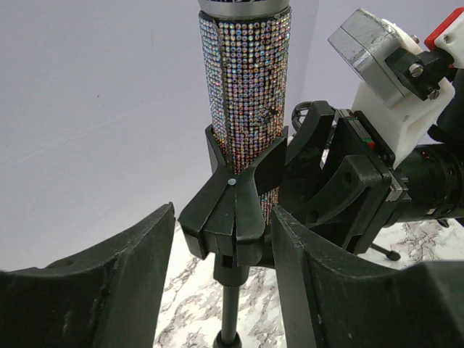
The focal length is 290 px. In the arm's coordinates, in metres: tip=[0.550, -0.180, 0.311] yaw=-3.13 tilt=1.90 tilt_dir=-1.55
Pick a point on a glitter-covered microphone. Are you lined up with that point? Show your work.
Glitter-covered microphone: at (245, 34)
Going straight down, the gripper lands at: (221, 213)
Gap right in the picture ≈ 0.010 m
Gap up in the picture ≈ 0.004 m
Picture right, in the arm's axes = (cos(yaw), sin(yaw)) = (cos(-3.13), sin(-3.13)) = (-1.000, -0.012)
Picture up, in the arm's axes = (-sin(yaw), cos(yaw)) = (0.012, -1.000)
Move = gap right × picture right + gap up × picture up = 0.010 × (-1.000, -0.012) + 0.004 × (0.012, -1.000) = (-0.010, -0.004) m
New position = tip + move = (0.550, -0.180) + (-0.010, -0.004) = (0.540, -0.184) m
Length of the move = √((-0.010)² + (-0.004)²) = 0.011 m
Lined up (within 0.02 m)? 0.011 < 0.02, so yes
